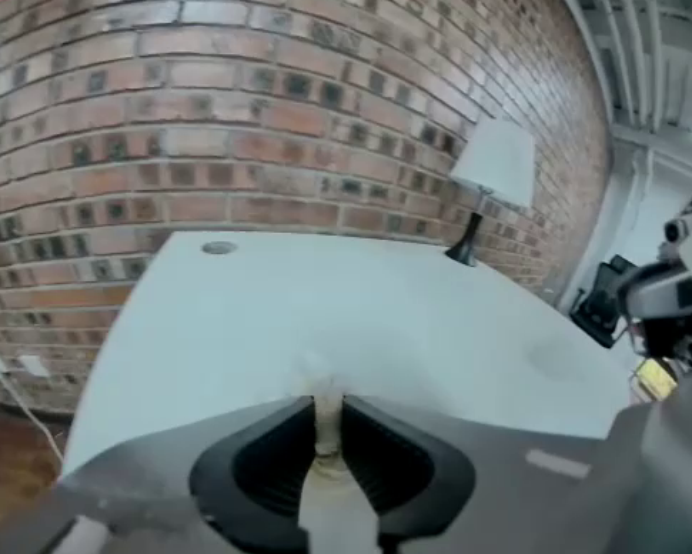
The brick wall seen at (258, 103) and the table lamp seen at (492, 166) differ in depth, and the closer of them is the brick wall.
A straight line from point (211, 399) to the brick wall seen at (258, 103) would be 44.0 cm long.
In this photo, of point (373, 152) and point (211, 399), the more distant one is point (373, 152).
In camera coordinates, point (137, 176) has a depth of 26.3 cm.
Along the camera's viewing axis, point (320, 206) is 45.3 cm out.
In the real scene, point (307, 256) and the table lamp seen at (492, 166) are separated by 45.0 cm, point to point.
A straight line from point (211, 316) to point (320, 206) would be 34.2 cm long.
